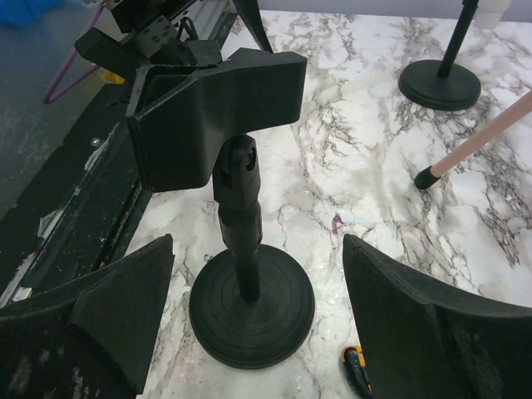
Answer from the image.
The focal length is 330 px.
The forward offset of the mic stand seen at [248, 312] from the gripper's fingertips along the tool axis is 0.022 m.
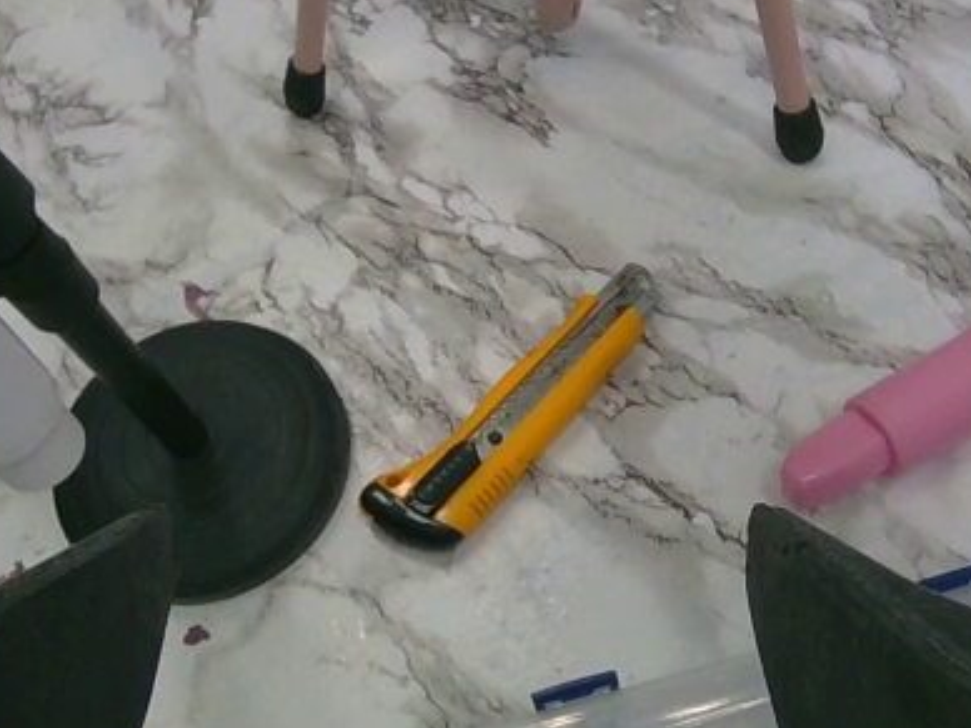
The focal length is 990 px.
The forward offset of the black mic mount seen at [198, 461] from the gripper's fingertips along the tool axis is 0.140 m.
